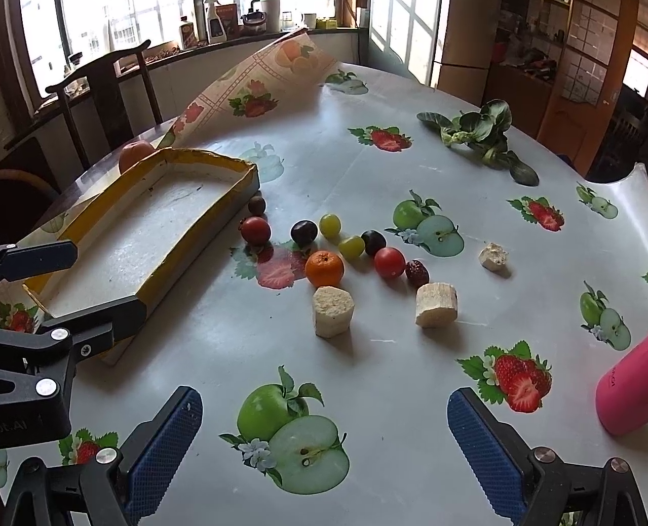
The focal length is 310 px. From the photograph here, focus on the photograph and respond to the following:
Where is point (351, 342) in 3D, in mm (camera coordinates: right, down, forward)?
(23, 66, 252)

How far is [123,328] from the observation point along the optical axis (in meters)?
0.111

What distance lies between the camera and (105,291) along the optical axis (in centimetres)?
28.6

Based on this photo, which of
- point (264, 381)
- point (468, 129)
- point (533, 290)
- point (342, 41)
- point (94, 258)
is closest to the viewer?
point (264, 381)

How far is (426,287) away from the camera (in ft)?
0.846

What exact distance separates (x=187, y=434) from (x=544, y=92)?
227.1 centimetres

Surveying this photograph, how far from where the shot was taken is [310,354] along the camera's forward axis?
24.4 cm

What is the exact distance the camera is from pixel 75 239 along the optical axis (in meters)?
0.315

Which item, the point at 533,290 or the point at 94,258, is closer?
the point at 533,290

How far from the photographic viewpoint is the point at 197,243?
310 mm

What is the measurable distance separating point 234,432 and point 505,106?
567mm

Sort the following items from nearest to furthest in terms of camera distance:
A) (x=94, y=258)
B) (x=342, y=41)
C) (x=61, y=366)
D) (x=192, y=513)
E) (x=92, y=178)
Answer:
(x=61, y=366) < (x=192, y=513) < (x=94, y=258) < (x=92, y=178) < (x=342, y=41)

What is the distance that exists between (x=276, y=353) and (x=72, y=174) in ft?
4.468

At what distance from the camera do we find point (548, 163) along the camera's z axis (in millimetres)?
431

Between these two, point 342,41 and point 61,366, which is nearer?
point 61,366

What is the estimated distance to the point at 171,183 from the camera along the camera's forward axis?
1.381ft

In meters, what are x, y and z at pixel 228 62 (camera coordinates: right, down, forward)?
(-0.443, -0.967, 1.204)

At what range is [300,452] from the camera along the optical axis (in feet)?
0.605

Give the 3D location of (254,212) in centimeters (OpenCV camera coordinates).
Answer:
(-8.2, -6.0, 36.0)

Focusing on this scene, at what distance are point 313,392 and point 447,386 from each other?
0.107 m

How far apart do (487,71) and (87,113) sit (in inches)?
81.92

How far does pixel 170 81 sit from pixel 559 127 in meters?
2.345

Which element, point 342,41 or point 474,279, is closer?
point 474,279
